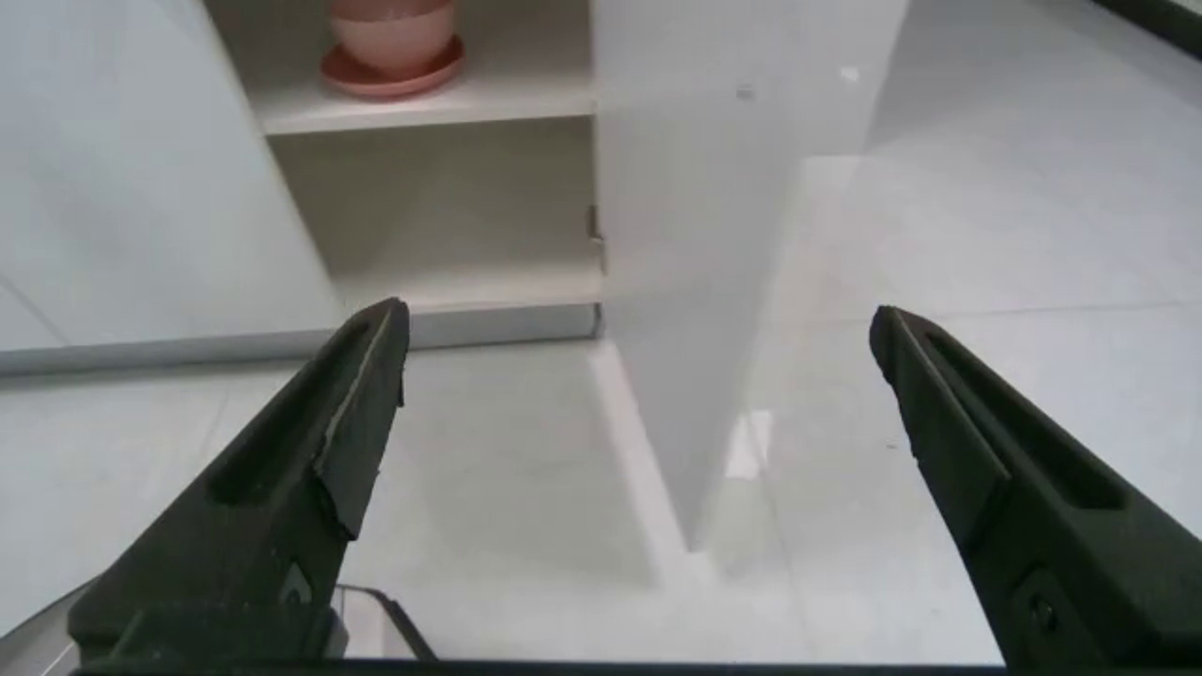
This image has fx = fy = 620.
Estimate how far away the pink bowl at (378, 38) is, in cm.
68.1
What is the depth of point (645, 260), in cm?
66.2
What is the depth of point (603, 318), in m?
0.974
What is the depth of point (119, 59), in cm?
59.7
